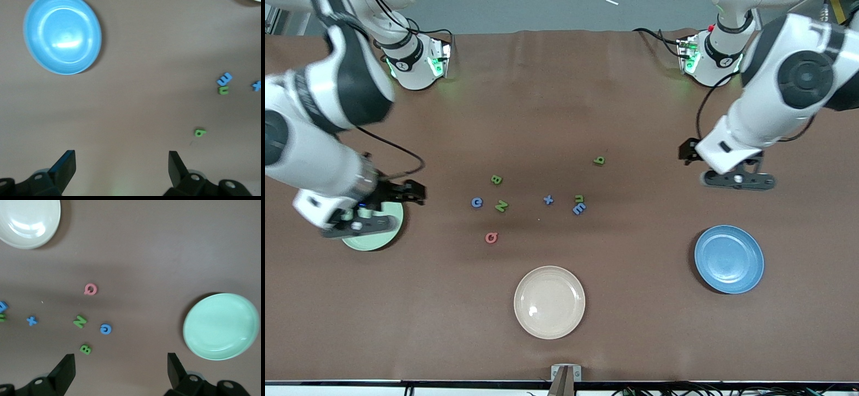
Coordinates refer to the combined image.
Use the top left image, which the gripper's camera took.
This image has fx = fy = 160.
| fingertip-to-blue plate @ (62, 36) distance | 39 cm |
